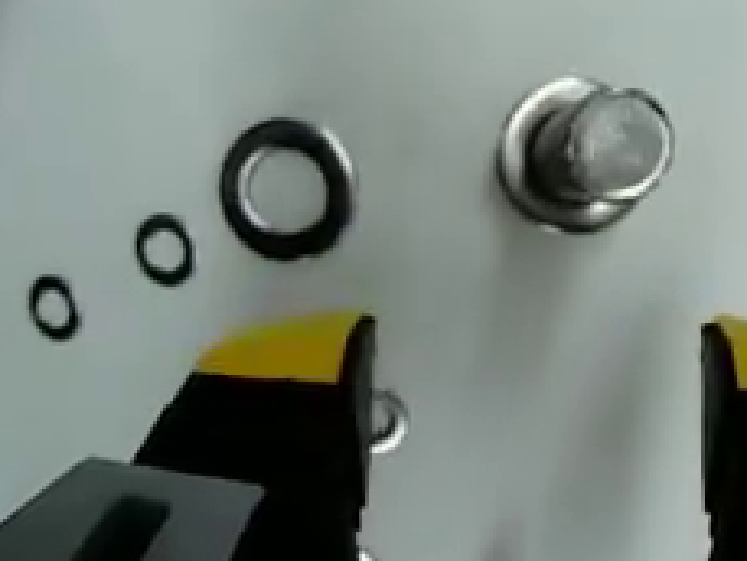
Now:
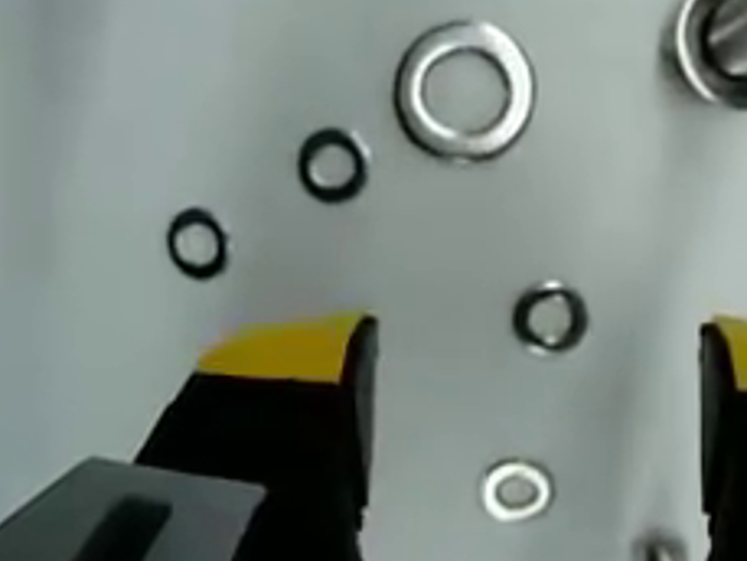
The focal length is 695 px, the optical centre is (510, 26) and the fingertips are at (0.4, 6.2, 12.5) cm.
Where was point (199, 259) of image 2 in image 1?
[54, 320]
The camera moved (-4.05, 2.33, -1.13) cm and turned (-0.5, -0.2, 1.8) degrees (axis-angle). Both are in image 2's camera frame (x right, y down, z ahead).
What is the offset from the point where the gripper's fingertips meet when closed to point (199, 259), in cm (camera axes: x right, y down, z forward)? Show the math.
Same point in image 1: (54, 320)
Lens distortion: too large to triangulate
Estimated depth ~ 16.3 cm
Right of the camera ~ -8.2 cm
Down from the camera ~ 6.1 cm
Offset = (right, down, depth) - fingertips = (-8.2, 6.1, 16.3) - (0.4, 6.2, 12.5) = (-8.6, -0.1, 3.8) cm
Would closing now pinch that exact spot? no
